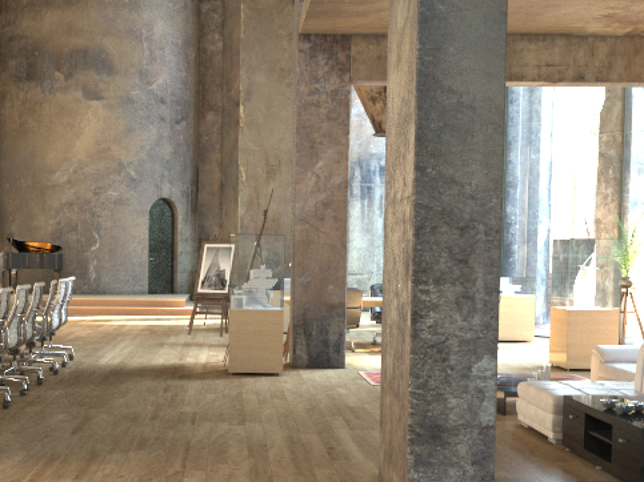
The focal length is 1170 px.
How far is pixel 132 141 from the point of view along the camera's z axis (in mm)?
27052

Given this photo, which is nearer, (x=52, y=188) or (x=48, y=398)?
(x=48, y=398)

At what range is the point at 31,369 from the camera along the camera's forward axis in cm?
1145

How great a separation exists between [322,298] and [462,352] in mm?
7690

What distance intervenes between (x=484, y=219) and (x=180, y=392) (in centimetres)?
568

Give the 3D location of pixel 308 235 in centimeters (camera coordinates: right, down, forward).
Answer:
(-16, -6, 1369)

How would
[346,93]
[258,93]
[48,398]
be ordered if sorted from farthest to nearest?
[258,93] > [346,93] > [48,398]

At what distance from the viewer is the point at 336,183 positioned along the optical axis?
1372 centimetres

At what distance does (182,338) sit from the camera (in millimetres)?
17932

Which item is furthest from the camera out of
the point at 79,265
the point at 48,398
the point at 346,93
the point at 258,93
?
the point at 79,265

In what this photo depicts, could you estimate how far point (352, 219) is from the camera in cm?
2727

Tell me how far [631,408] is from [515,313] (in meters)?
11.0

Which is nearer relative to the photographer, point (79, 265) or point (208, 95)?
point (79, 265)

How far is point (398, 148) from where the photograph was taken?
6.61 m

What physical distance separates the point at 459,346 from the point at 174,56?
22.7 metres

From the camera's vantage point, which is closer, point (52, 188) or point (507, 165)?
point (52, 188)

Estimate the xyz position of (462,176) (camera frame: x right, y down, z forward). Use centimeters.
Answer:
(69, -32, 604)

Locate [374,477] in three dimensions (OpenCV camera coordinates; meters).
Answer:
(0.31, 1.42, 7.02)

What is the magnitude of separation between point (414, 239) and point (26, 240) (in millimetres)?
22307

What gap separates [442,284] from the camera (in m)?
6.02

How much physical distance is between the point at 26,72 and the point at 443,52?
888 inches

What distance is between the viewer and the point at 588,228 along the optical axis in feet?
113

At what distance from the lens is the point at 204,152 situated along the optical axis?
28.9 meters
